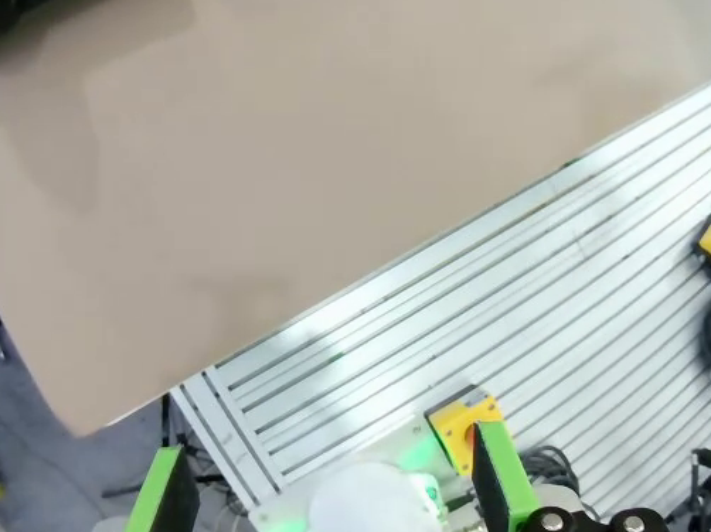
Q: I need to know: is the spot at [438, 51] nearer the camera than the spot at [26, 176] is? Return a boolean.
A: false
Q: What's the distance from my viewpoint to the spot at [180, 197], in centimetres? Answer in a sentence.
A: The spot at [180, 197] lies at roughly 41.4 cm from the camera.
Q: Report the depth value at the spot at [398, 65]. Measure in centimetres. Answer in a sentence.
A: The camera sees the spot at [398, 65] at a depth of 44.9 cm.
